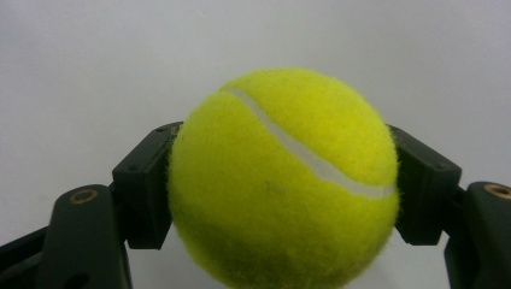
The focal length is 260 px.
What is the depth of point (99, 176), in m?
0.155
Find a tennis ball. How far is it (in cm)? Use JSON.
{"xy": [285, 200], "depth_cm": 6.0}
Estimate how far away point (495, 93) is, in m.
0.149
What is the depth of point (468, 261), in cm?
6.4
